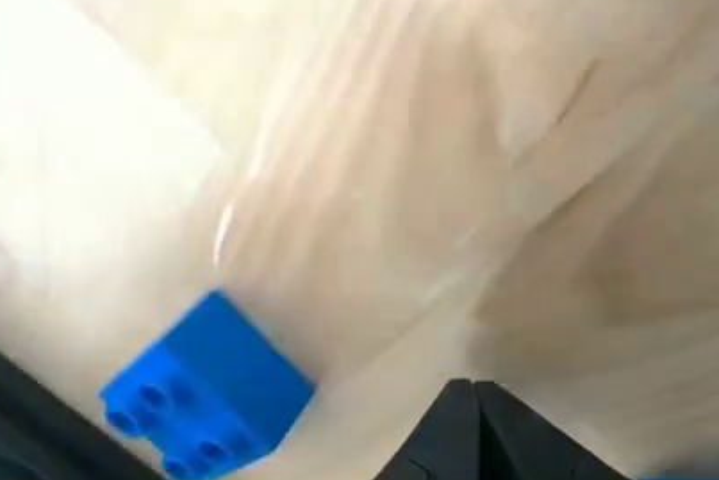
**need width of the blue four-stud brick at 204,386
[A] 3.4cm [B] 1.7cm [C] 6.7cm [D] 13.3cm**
A

